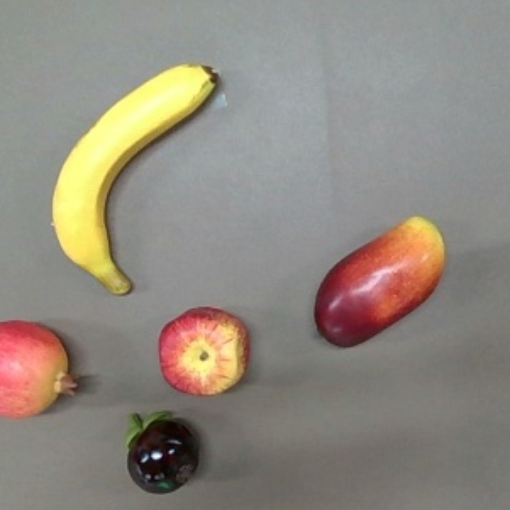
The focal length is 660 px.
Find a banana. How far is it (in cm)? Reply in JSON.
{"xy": [178, 90], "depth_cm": 48.4}
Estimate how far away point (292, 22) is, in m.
0.51
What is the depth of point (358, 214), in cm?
53.7
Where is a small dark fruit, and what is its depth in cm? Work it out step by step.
Position in the image: (163, 444)
Opposite edges: (162, 412), (162, 492)
Size in pixels = 492 - 412 = 80 px
True size ≈ 6.5 cm
Depth = focal length × true size / size in pixels = 660 × 6.5 / 80 = 53.6 cm
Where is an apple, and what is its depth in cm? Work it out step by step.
Position in the image: (204, 343)
Opposite edges: (160, 350), (248, 350)
Size in pixels = 248 - 160 = 88 px
True size ≈ 6.6 cm
Depth = focal length × true size / size in pixels = 660 × 6.6 / 88 = 49.5 cm
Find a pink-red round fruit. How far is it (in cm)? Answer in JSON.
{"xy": [16, 373], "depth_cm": 49.1}
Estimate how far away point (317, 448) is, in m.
0.58
